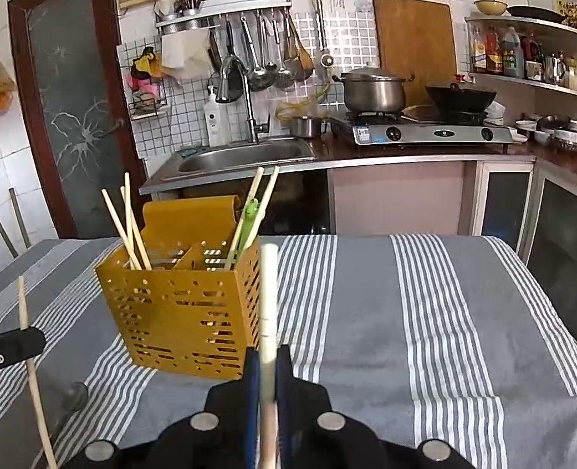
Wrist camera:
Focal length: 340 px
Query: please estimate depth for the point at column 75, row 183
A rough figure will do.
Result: Somewhere near 158 cm.
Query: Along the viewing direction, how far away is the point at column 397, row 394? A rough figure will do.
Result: 28 cm from the camera.
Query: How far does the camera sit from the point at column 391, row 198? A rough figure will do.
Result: It's about 119 cm away.
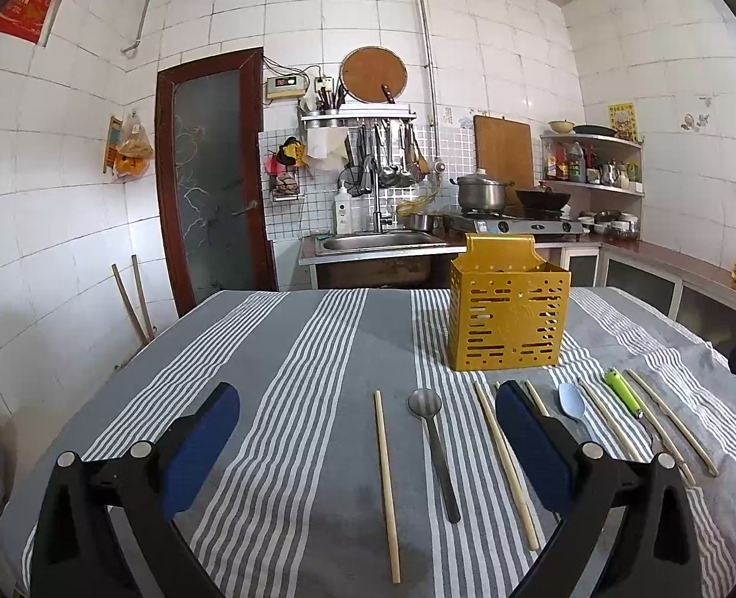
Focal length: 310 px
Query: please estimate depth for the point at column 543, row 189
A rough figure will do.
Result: Somewhere near 133 cm.
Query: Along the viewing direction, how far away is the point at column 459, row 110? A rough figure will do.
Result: 152 cm from the camera.
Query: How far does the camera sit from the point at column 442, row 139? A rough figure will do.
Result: It's about 156 cm away.
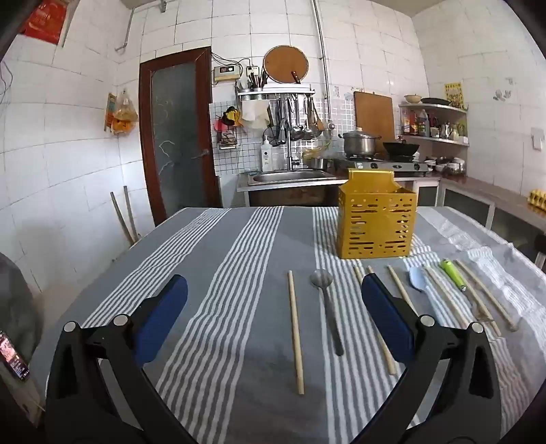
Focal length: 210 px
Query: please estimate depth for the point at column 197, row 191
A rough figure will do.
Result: Somewhere near 166 cm.
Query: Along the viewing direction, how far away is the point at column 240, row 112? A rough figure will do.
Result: 136 cm from the camera.
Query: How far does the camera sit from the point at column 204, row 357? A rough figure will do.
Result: It's about 19 cm away.
